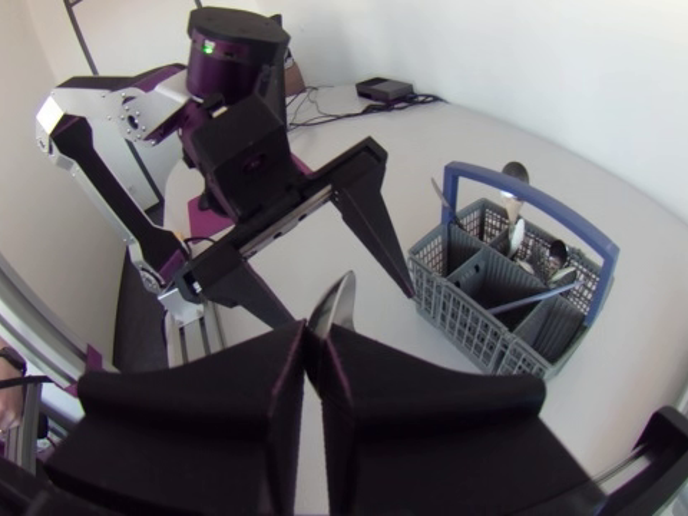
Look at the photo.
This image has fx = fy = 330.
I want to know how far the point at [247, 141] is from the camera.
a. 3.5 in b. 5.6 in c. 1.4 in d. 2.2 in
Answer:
b
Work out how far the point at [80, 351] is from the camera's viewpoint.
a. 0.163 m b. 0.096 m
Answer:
a
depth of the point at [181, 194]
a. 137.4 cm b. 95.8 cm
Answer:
b
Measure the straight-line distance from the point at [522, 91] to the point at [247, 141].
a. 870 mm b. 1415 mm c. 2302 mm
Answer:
a
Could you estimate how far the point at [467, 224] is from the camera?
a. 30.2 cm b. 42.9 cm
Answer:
b
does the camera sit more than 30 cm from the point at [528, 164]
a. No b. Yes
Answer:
b
